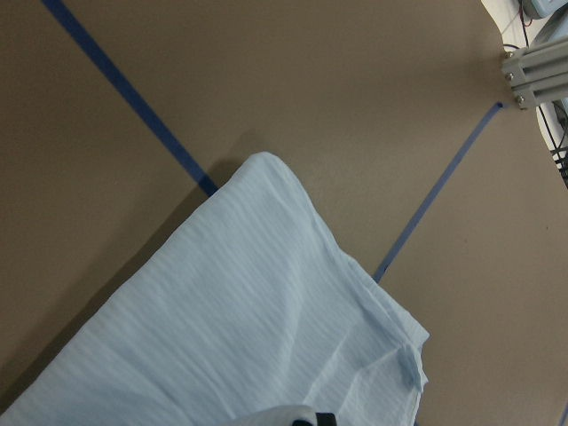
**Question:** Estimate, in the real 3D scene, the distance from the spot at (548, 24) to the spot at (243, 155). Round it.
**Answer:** 75 centimeters

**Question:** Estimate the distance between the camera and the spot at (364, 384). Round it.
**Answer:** 37 centimeters

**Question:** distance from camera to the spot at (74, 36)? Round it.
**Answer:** 26 centimeters

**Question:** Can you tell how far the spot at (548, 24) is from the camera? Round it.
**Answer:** 76 centimeters

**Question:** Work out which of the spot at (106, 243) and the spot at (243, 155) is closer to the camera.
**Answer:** the spot at (106, 243)

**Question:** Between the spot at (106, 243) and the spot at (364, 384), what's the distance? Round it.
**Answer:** 25 centimeters

